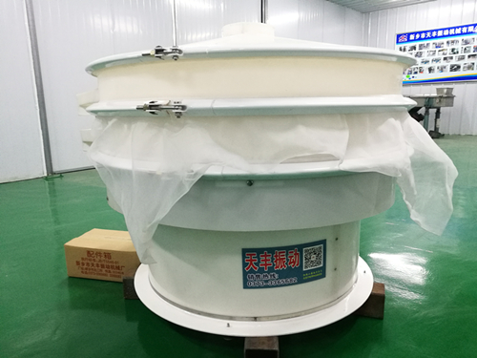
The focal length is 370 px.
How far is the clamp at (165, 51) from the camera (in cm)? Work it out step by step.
Opposite edges: (142, 53), (182, 55)
Real size ≈ 9.0 cm
Size in pixels = √((182 - 142)² + (55 - 53)²) = 40 px
Distance = focal length · real size / size in pixels = 370 · 9.0 / 40 = 83.2 cm
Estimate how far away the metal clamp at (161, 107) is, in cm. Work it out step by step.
Opposite edges: (136, 106), (186, 109)
Real size ≈ 11.6 cm
Size in pixels = √((186 - 136)² + (109 - 106)²) = 50 px
Distance = focal length · real size / size in pixels = 370 · 11.6 / 50 = 85.8 cm
